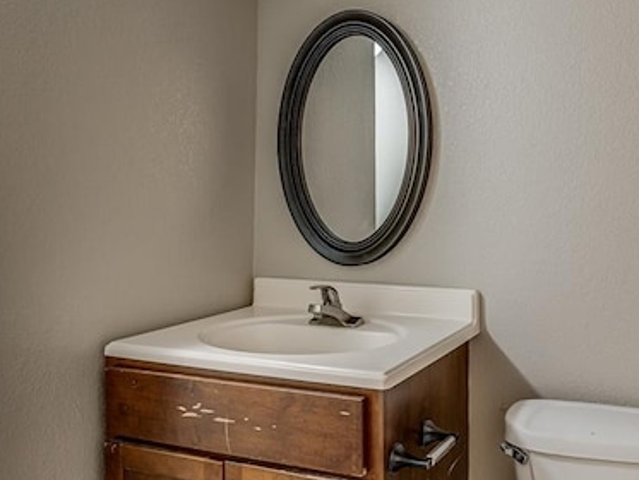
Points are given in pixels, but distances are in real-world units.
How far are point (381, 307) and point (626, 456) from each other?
78 cm

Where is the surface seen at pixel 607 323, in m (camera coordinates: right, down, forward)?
(0.75, 0.22, 1.76)

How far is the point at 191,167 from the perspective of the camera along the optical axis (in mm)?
1980

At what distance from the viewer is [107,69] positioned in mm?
1708

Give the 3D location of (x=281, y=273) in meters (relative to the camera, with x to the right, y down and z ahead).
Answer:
(-0.11, 0.10, 2.22)

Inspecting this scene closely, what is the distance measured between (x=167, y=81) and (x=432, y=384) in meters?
1.03

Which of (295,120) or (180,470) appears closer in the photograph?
(180,470)

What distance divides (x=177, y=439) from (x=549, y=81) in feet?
4.18

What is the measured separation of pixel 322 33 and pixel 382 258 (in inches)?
27.4

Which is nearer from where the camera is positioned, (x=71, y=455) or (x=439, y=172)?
(x=71, y=455)

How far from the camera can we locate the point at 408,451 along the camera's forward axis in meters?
1.50

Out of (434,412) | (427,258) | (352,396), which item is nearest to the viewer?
(352,396)

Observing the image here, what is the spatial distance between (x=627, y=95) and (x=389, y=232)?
743 millimetres

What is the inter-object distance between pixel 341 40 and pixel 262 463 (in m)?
1.22

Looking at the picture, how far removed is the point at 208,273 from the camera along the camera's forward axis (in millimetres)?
2068

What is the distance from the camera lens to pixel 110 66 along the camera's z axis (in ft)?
5.63

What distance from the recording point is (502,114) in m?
1.87

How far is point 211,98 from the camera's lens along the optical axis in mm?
2043

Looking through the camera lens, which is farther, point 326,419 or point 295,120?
point 295,120

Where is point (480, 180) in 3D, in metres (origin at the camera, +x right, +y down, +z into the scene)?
(0.45, -0.16, 1.91)

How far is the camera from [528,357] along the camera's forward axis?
186 cm

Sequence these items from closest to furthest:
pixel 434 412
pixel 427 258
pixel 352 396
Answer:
pixel 352 396, pixel 434 412, pixel 427 258

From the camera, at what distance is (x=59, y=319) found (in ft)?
5.30
